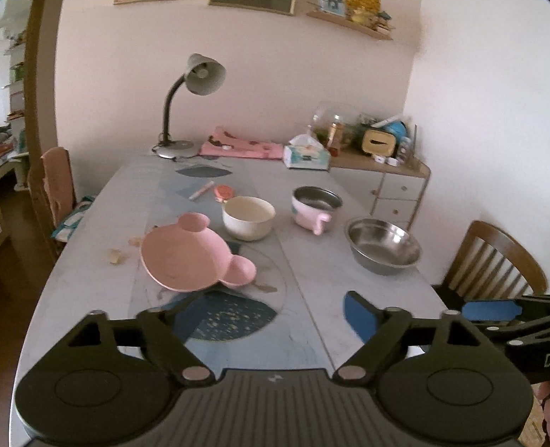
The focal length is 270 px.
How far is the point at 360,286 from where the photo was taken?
48.9 cm

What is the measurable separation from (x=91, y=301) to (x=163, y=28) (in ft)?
3.68

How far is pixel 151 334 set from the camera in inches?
3.02

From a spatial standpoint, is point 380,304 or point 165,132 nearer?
point 380,304

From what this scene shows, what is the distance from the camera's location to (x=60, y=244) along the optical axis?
84.2cm

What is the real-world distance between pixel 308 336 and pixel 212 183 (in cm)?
54.7

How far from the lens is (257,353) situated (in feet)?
1.12

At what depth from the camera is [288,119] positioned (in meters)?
1.25

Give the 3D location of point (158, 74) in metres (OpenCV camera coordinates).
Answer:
(-0.516, -0.671, 0.969)

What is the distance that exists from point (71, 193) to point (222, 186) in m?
0.87

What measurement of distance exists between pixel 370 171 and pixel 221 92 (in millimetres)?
764

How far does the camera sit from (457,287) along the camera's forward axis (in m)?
0.98

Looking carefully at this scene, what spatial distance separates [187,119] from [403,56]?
48.10 inches

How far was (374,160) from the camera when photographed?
4.041 feet

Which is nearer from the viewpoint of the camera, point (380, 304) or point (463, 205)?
point (380, 304)

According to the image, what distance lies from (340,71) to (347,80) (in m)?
0.06

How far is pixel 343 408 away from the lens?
4.5 cm

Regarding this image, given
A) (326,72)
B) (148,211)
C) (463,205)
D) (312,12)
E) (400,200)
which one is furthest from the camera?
(400,200)

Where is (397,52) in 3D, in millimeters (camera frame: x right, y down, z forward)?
(677, -957, 1135)

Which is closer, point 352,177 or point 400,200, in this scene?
point 352,177

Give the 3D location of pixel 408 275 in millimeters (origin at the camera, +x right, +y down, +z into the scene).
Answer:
(300, 114, 535)

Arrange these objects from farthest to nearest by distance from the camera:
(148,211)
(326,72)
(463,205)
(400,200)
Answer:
(400,200) > (326,72) > (463,205) > (148,211)

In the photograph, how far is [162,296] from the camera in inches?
15.81
